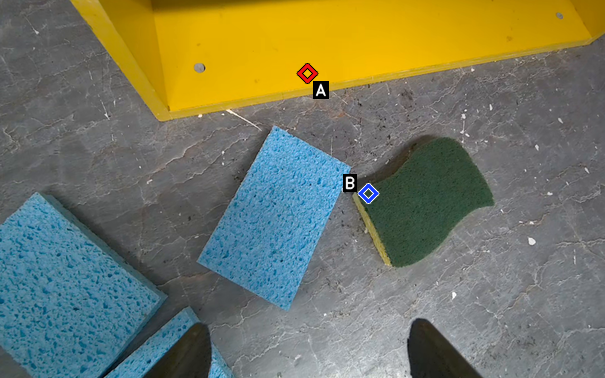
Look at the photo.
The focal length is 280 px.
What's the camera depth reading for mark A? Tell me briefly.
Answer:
Maybe 26.7 centimetres.
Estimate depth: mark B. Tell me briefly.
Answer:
Looks like 23.2 centimetres.
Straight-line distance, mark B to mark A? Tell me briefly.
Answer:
Estimated: 12.4 centimetres.
